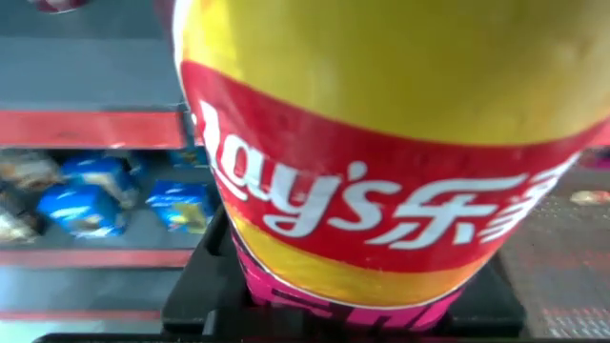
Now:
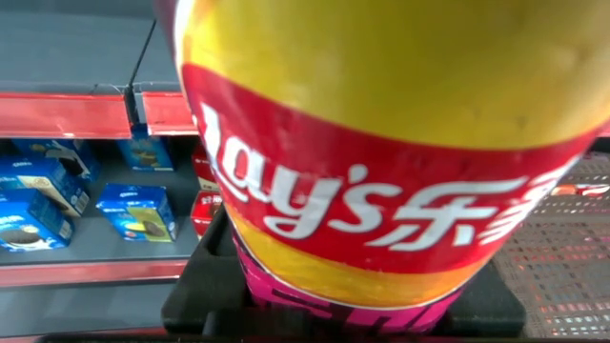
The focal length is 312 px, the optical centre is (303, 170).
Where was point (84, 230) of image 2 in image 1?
[135, 221]
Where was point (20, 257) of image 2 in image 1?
[81, 243]
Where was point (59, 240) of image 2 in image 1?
[114, 229]
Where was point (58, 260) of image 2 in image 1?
[113, 246]
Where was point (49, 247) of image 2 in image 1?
[106, 235]
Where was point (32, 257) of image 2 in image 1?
[92, 243]
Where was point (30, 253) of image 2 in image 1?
[90, 240]
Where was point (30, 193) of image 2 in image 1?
[92, 189]
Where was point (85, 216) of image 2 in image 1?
[135, 209]
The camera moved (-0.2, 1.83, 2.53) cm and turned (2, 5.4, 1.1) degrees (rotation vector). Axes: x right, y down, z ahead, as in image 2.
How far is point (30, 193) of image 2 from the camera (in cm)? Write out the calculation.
In image 1: (92, 189)
Lens distortion: small
Corrected for the turn = (92, 189) rotated by (-2, -5.4, -1.1) degrees = (46, 206)
Disparity in x = 46 - 30 = 16 px
Pixels from centre = 46 - 303 = -257 px
Depth = (focal length · move right - pixels from centre · move ahead) / disparity = (312 · (-0.2) - (-257) · 2.53) / 16 = (-62.4 - (-650.21)) / 16 = 587.81 / 16 = 36.7 cm
